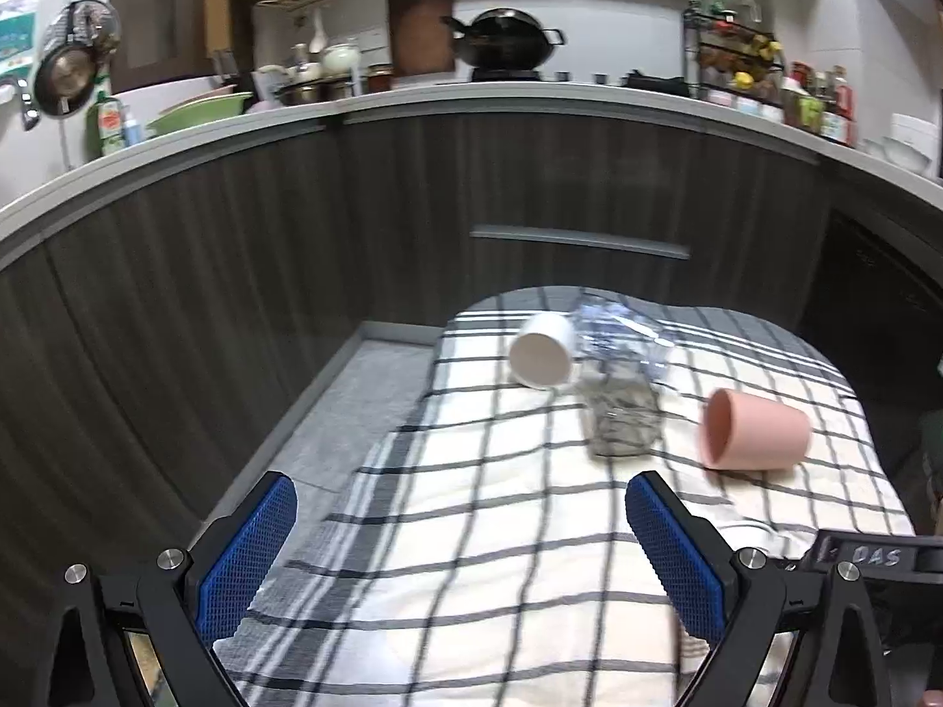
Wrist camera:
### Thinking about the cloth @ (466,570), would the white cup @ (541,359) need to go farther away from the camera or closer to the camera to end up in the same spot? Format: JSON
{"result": "closer"}

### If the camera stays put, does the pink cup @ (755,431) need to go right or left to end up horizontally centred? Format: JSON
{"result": "left"}

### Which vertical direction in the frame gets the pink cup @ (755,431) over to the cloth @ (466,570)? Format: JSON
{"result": "down"}

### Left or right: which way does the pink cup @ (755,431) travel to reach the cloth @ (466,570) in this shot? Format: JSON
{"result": "left"}

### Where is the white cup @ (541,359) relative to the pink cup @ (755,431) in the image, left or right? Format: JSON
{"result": "left"}

